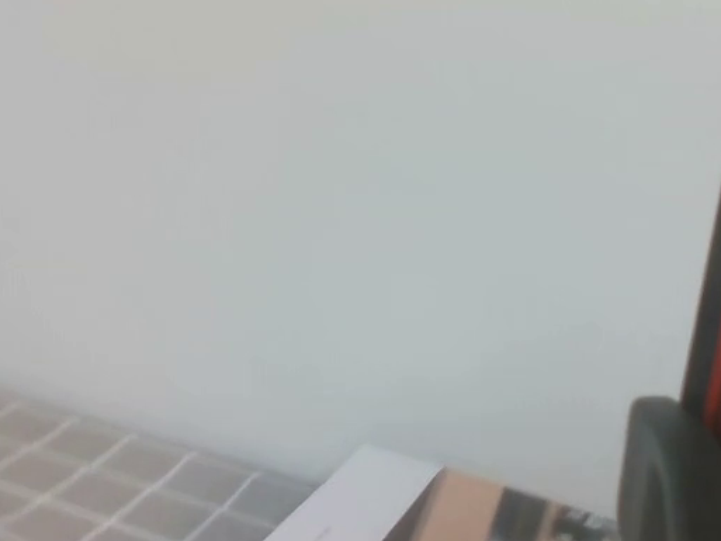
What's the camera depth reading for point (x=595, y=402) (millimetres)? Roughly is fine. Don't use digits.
four hundred forty-five millimetres

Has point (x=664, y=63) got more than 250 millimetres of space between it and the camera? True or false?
true

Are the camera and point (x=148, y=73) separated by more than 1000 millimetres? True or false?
false

